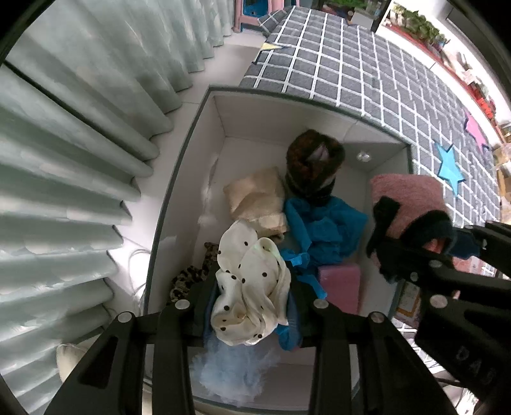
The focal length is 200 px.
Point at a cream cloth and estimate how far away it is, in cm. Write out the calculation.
Pixel: (255, 198)
Opposite edges: (230, 215), (284, 198)
Size in pixels = √((284 − 230)² + (215 − 198)²) = 57 px
Real size ≈ 5.6 cm
Depth = focal length × real size ÷ size in pixels = 200 × 5.6 ÷ 57 = 19.6 cm
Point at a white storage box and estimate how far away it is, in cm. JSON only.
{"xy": [191, 178], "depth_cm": 16.7}
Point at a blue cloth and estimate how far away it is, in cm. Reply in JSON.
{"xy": [323, 230], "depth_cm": 18.0}
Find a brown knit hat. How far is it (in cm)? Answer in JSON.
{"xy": [315, 159], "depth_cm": 16.3}
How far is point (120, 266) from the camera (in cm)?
77.5
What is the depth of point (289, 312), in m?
0.082
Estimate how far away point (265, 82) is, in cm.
24.5
